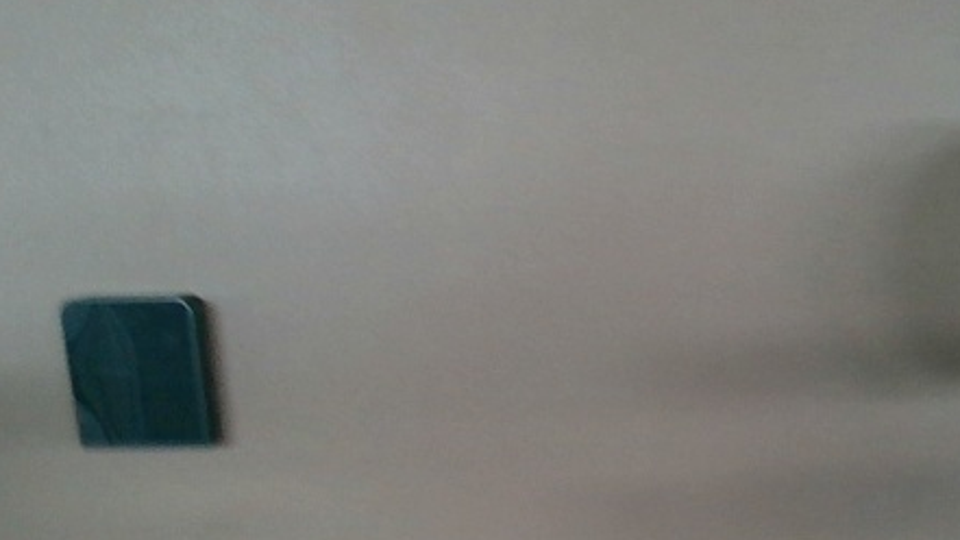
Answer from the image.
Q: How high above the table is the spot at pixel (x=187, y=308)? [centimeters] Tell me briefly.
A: Its height is 1.5 centimeters.
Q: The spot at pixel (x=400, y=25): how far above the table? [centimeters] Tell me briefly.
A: Its height is 0.0 centimeters.
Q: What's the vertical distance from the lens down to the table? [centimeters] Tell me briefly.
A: The camera is at 45.3 centimeters.
